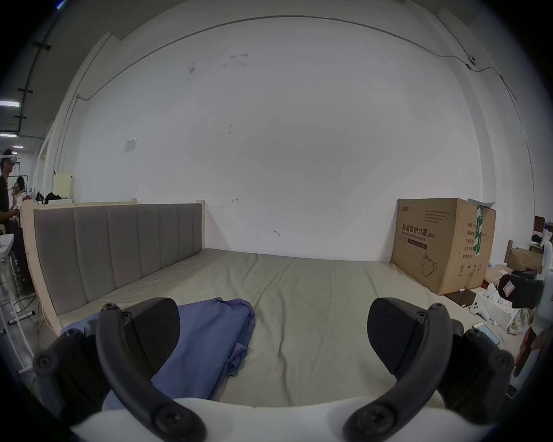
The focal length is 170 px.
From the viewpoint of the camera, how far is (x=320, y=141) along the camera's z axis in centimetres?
114.3

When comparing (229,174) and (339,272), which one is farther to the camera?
(229,174)

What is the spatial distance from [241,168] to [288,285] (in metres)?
0.903

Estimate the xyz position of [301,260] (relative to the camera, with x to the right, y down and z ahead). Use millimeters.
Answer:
(177, 273, 1153)

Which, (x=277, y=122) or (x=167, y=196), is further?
(x=167, y=196)

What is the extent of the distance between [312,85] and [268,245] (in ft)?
4.478

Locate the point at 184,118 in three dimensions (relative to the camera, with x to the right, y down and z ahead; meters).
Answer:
(-0.842, -0.943, 1.228)

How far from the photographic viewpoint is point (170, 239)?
855mm

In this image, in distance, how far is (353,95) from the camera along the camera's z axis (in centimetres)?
106.1

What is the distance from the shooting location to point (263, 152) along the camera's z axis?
119.8cm

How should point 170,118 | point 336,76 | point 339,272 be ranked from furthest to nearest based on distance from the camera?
point 170,118 → point 336,76 → point 339,272

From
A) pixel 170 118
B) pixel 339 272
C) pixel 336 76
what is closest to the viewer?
pixel 339 272

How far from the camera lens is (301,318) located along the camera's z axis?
510 millimetres

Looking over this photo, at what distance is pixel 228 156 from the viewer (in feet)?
4.031

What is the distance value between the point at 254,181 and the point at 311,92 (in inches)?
35.07

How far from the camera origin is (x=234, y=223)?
1270mm

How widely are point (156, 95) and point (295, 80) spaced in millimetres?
1513

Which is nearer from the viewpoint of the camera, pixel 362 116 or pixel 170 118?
pixel 362 116

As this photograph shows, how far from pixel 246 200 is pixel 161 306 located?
3.968ft

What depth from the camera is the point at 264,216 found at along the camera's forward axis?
1241mm

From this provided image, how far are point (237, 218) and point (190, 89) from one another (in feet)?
4.588

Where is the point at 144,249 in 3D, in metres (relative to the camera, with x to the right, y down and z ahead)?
(-0.643, 0.139, 0.658)

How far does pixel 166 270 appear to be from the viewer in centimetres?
76.6
